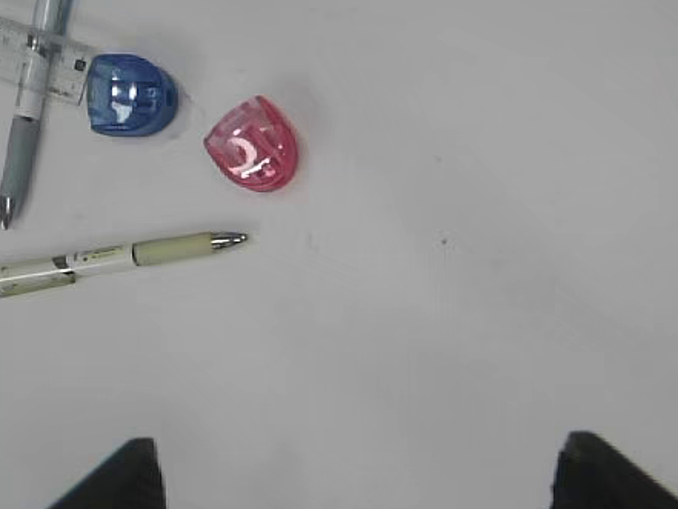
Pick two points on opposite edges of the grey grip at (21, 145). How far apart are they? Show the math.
Actual span ≈ 3.8 cm
Edge pixels: (13, 196), (26, 118)
Apparent span = √((26 - 13)² + (196 - 118)²) = 79 px
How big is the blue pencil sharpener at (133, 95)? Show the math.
Actual span ≈ 4.1 cm
Edge pixels: (88, 95), (177, 95)
Apparent span = 177 - 88 = 89 px
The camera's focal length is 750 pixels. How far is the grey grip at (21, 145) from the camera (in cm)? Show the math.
Depth = focal length × actual span / apparent span = 750 × 3.8 / 79 = 36.1 cm
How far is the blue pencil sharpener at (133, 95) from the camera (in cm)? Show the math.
Depth = focal length × actual span / apparent span = 750 × 4.1 / 89 = 34.6 cm
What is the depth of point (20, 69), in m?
0.368
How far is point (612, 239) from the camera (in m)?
0.345
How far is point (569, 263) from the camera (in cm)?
34.7
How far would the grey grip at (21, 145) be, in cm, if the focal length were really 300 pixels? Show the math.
Depth = focal length × actual span / apparent span = 300 × 3.8 / 79 = 14.4 cm
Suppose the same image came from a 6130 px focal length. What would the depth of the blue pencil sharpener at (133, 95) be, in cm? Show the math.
Depth = focal length × actual span / apparent span = 6130 × 4.1 / 89 = 282.4 cm
